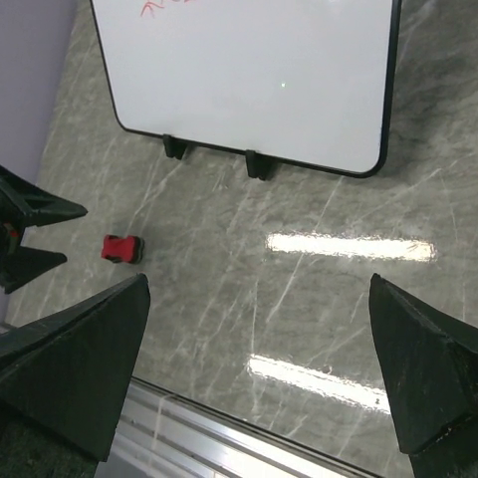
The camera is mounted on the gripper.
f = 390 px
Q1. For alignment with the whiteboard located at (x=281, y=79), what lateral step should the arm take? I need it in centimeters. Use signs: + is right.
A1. 1.3

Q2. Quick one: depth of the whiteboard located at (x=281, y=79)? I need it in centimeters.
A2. 36.7

